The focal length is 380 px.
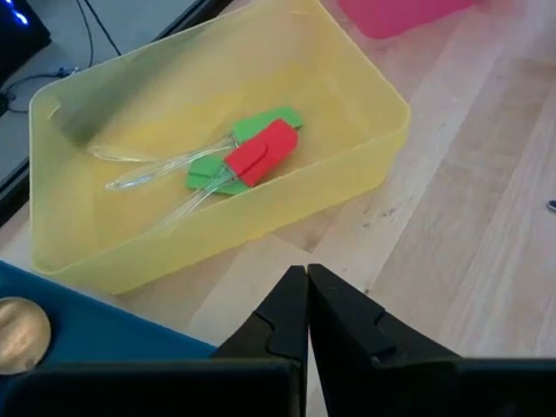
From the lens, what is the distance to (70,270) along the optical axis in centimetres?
21.9

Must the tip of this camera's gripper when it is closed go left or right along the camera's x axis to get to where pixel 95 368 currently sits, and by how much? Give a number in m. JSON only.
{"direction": "left", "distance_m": 0.024}

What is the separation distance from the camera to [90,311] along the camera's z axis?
26.7cm

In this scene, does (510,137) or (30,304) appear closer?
(30,304)

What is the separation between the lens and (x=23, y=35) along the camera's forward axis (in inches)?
83.12

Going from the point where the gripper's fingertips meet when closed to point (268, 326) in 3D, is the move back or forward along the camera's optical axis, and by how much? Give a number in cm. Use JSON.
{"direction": "back", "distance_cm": 4.1}

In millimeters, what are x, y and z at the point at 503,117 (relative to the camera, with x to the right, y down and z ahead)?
(181, -73, 305)

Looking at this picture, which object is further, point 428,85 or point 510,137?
point 428,85

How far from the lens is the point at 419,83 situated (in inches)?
13.32

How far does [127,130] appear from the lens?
36.4 centimetres

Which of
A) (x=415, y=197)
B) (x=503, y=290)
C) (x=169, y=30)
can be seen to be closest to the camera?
(x=503, y=290)

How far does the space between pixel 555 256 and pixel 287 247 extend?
0.17 m

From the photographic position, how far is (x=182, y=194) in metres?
0.31

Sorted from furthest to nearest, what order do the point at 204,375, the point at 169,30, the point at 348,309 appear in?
the point at 169,30
the point at 348,309
the point at 204,375

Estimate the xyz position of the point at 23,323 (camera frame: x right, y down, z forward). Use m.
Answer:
(-0.176, 0.080, 0.252)

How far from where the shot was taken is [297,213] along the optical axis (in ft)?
0.90

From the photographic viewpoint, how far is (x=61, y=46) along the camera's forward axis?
214.9cm

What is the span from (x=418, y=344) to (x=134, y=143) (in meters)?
0.34

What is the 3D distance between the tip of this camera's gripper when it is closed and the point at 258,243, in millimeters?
173

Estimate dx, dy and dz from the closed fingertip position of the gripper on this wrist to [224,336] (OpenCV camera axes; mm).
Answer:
(-43, 65, 139)

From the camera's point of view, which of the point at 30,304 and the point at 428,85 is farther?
the point at 428,85

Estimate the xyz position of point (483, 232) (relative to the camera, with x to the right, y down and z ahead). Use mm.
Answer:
(140, 16, 258)

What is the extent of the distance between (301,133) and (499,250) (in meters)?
0.18

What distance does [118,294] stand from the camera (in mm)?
276

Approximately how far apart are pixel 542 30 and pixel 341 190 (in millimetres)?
259

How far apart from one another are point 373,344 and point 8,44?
2.71m

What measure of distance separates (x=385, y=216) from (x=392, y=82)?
14.0cm
